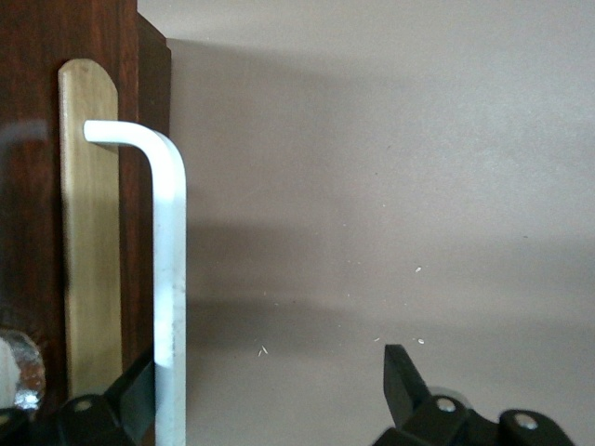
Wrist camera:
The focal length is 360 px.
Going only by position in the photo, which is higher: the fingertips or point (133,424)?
the fingertips

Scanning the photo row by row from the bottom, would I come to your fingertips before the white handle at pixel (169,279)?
yes

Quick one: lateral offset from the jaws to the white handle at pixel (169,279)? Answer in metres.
0.034m left

